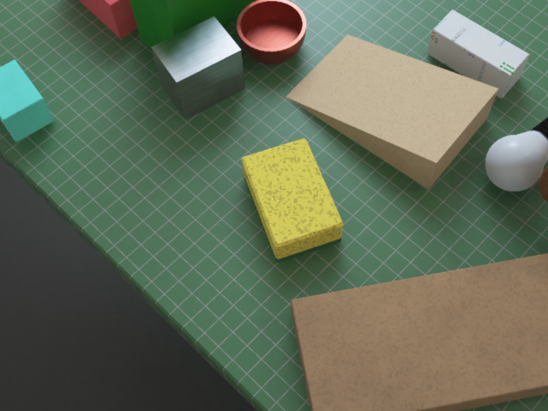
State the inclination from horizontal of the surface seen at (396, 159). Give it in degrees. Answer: approx. 90°
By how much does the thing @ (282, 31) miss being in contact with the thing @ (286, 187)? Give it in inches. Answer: approx. 3.8 inches
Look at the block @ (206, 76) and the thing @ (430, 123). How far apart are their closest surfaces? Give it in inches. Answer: approx. 1.5 inches
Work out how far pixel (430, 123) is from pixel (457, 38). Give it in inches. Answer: approx. 3.8 inches
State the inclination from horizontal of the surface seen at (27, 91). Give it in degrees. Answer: approx. 0°
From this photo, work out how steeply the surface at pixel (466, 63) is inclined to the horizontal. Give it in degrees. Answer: approx. 90°
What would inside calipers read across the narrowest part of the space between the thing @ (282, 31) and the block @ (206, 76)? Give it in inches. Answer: approx. 0.7 inches
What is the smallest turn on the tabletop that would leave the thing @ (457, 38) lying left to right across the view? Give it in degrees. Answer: approx. 41°
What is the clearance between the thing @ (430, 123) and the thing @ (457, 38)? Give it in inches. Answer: approx. 1.0 inches
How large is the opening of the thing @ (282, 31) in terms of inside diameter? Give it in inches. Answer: approx. 2.2 inches
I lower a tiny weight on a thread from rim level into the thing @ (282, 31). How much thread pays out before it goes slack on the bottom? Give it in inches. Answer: approx. 0.8 inches
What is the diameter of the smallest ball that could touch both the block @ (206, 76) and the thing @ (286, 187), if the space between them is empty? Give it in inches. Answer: approx. 3.0 inches
